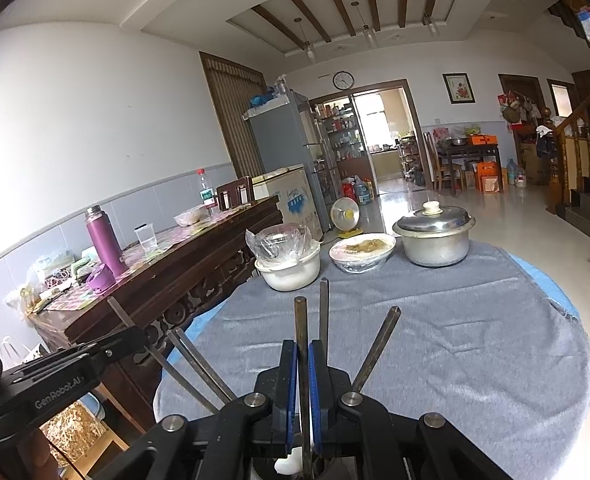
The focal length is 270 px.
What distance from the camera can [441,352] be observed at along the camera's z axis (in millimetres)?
336

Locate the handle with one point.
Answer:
(117,308)

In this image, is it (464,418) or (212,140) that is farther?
(212,140)

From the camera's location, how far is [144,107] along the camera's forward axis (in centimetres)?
169.4

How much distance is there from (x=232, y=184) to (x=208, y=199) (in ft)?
1.877

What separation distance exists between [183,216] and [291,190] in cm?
145.2

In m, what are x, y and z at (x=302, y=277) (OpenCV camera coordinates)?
(0.020, 0.095, 0.675)

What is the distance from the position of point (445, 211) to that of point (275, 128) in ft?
9.408

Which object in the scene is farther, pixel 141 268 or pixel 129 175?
pixel 129 175

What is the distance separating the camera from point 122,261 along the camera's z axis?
60.6 cm

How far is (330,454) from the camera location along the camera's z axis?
60 millimetres

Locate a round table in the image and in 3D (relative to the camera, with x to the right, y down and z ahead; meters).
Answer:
(467, 354), at (0.262, 0.163, 0.312)

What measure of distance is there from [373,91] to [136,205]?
4263mm

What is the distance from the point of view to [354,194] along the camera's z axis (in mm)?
4414

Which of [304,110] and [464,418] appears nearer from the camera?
[464,418]

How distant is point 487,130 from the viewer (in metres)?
3.506

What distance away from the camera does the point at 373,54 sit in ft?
12.381

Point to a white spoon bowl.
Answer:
(288, 465)

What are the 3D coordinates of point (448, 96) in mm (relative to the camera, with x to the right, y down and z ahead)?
(2622, -2630, 3620)

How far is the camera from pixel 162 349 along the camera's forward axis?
546 millimetres
